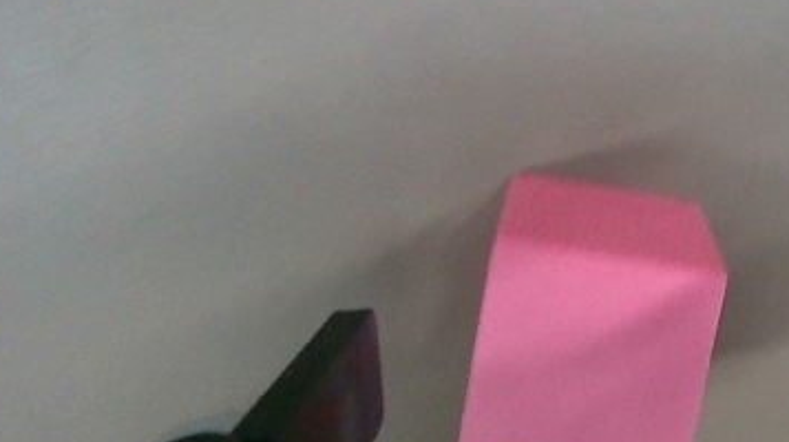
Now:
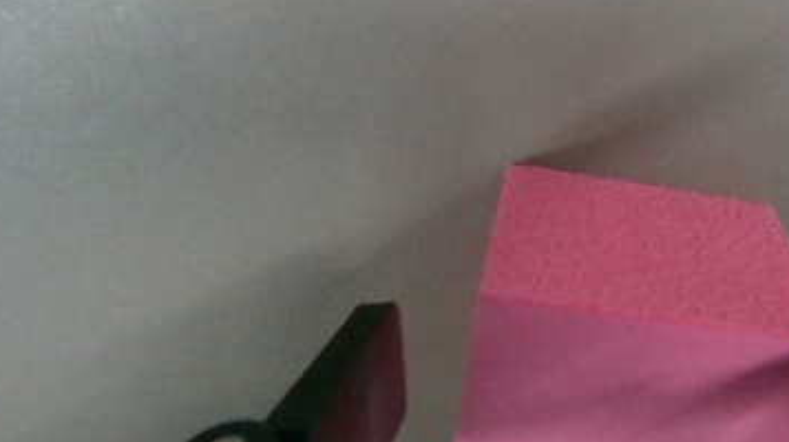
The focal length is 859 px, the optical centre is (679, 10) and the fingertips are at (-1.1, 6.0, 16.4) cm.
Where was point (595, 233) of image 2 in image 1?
[570, 214]
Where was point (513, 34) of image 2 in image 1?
[527, 84]
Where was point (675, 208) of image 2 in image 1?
[629, 202]
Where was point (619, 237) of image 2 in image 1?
[587, 217]
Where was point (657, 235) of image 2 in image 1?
[613, 216]
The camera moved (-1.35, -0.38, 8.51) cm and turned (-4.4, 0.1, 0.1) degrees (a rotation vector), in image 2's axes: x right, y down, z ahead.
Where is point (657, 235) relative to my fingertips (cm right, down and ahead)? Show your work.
In image 1: (613, 216)
Lens distortion: small
With the camera's turn undone = (613, 216) rotated by (4.4, -0.1, -0.1) degrees = (613, 148)
Disparity in y = 148 − 235 = -87 px
Pixels from centre = 148 − 10 = 138 px
Depth = (focal length × move down − pixels from centre × move ahead) ÷ disparity = (859 × (-0.38) − 138 × 8.51) ÷ (-87) = (-326.42 − 1174.38) ÷ (-87) = -1500.8 ÷ (-87) = 17.3 cm
Right of the camera = (x − centre x) × depth ÷ focal length = (657 − 679) × 17.3 ÷ 859 = -0.4 cm
Down from the camera = (y − centre y) × depth ÷ focal length = (235 − 10) × 17.3 ÷ 859 = 4.5 cm
Offset = (right, down, depth) − fingertips = (-0.4, 4.5, 17.3) − (-1.1, 6.0, 16.4) = (0.7, -1.5, 0.9) cm
If I closed now, would that point be between the fingertips? maybe
